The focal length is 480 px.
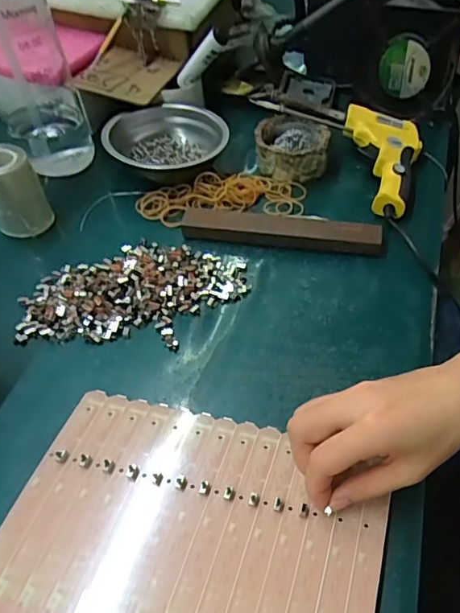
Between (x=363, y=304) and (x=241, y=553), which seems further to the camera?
(x=363, y=304)

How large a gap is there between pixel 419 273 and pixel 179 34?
0.423 m

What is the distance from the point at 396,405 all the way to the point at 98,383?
0.245 m

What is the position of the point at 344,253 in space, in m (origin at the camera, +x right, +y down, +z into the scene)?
(0.116, -0.050, 0.482)

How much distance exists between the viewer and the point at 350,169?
1.985ft

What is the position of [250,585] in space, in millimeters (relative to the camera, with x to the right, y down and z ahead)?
(11, 168, 262)

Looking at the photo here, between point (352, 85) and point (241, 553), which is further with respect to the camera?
point (352, 85)

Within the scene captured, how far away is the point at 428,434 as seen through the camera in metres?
0.245

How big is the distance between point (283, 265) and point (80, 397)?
0.221 metres

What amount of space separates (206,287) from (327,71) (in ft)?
1.462

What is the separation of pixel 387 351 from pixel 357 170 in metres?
0.283

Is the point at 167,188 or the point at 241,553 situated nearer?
the point at 241,553

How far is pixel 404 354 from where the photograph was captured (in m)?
0.386

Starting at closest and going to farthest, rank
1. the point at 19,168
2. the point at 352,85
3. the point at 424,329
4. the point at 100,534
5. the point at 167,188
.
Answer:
the point at 100,534
the point at 424,329
the point at 19,168
the point at 167,188
the point at 352,85

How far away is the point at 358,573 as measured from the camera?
0.849 ft

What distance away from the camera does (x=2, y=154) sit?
522 mm

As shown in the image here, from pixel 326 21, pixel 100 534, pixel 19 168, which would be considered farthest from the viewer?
pixel 326 21

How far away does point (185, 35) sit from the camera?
666 mm

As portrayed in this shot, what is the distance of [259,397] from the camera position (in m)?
0.369

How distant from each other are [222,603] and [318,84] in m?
0.656

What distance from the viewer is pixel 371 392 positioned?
0.858 ft

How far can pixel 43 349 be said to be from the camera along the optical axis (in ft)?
1.419

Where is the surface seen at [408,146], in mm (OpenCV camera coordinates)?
(209, -180, 571)
